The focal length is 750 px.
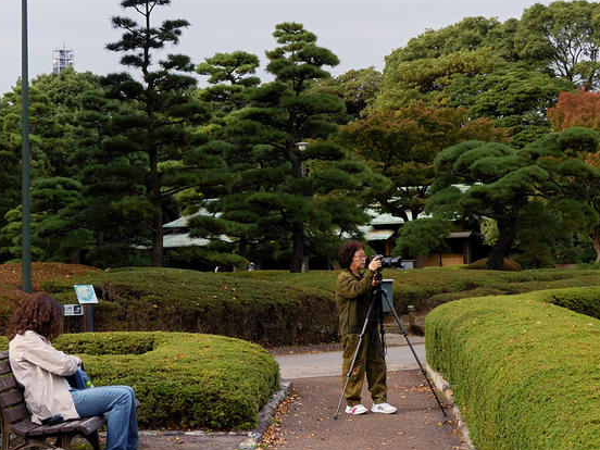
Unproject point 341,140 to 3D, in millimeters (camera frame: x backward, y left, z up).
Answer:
(-29812, -1638, 3315)

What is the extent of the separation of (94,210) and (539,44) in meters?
32.8

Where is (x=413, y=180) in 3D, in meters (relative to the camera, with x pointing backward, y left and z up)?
(-29.15, -4.34, 1.68)

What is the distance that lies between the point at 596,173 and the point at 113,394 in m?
22.0

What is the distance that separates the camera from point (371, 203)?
30412mm

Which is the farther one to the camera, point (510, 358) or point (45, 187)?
point (45, 187)

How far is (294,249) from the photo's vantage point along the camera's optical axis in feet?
78.0

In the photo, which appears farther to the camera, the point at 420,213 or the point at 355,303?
the point at 420,213

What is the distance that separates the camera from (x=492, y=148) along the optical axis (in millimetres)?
25046

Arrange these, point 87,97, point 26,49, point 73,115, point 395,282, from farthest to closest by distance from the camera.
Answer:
point 73,115 > point 87,97 > point 395,282 > point 26,49

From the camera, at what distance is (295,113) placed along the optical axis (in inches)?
904

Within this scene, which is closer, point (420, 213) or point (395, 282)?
point (395, 282)

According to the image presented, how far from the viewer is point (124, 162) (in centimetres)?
2360

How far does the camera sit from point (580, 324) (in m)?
6.98

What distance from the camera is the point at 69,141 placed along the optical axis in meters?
28.5

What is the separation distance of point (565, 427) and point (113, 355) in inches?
207

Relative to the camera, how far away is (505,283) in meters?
20.0

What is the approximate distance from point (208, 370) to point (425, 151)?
23214 mm

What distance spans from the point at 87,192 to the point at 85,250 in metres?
9.50

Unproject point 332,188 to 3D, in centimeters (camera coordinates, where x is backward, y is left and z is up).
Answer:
(-2286, -96, 110)

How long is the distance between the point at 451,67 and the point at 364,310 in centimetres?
3841

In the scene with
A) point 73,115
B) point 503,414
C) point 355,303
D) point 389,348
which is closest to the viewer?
point 503,414

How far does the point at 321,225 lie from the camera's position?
22.2 metres
